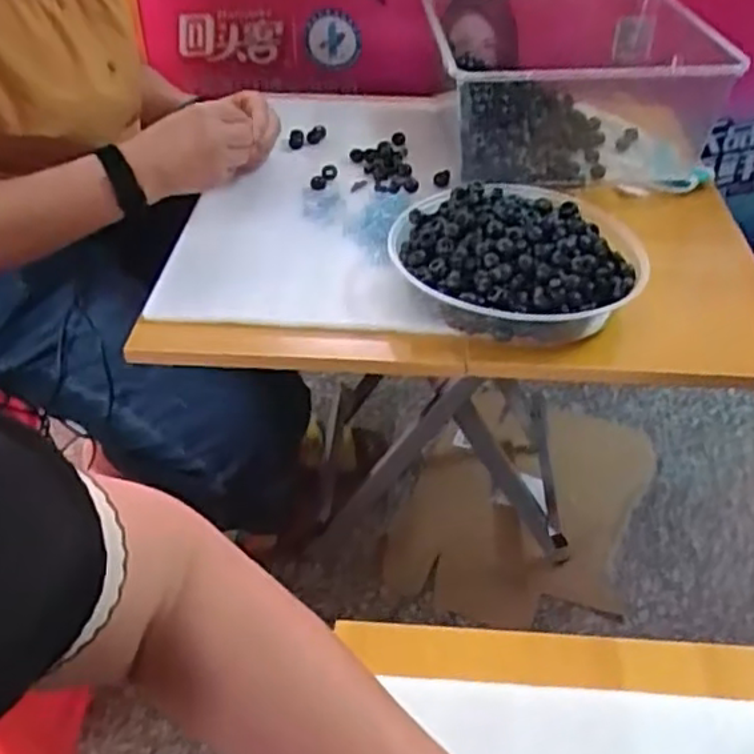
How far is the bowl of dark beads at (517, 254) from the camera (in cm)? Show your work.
Opposite edges: (387, 248), (649, 278)
True size ≈ 24.8 cm
Size in the image = √((649 - 387)² + (278 - 248)²) = 264 px
Focal length ≈ 800 px
Depth = focal length · true size / size in the image = 800 · 24.8 / 264 = 75.2 cm
